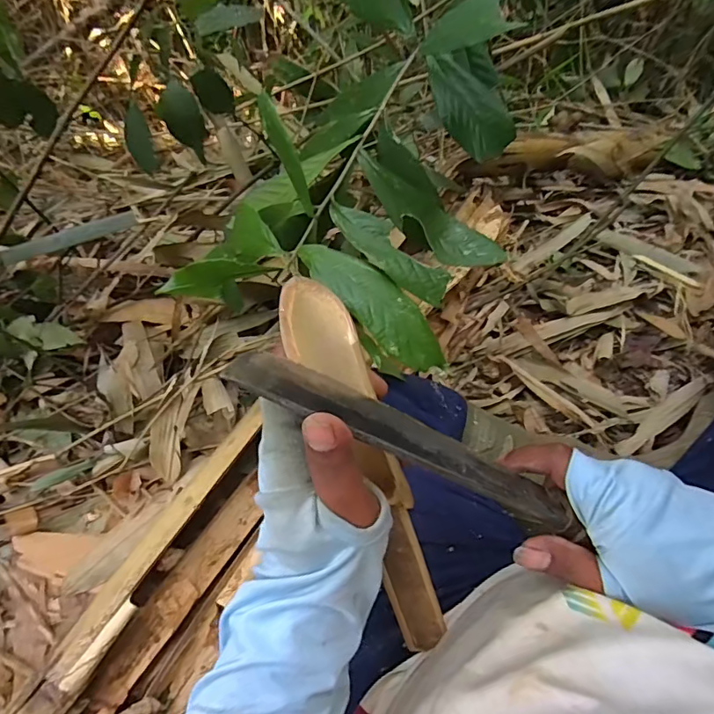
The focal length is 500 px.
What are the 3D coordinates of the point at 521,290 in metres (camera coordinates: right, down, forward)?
(0.248, -0.100, 0.746)

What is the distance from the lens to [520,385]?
2.212 feet

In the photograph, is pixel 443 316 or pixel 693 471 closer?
pixel 693 471

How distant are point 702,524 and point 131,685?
0.53 metres

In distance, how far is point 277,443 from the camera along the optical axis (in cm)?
25.1

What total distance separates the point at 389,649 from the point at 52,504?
1.421ft

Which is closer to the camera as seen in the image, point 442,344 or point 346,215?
point 346,215

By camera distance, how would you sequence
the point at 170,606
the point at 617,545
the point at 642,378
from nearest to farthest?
1. the point at 617,545
2. the point at 170,606
3. the point at 642,378

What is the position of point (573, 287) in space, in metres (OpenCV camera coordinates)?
(0.322, -0.103, 0.736)

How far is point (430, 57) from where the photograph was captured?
1.834 feet

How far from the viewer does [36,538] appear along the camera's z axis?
0.56 meters

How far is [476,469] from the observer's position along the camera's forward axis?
272mm

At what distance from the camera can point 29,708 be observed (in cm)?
45.5

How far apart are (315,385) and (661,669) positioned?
21.1 centimetres

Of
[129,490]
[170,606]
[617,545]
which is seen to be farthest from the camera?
[129,490]

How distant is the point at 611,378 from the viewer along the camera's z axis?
27.76 inches

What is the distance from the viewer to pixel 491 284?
0.75 metres

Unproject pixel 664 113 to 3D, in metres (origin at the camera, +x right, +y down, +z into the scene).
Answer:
(0.960, -0.760, 1.547)

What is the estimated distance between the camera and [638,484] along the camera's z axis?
0.924 feet

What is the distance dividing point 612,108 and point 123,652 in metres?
1.91

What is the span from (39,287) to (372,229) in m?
0.50

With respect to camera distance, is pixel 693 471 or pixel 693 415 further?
pixel 693 415

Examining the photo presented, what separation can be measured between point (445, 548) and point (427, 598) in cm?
6.8
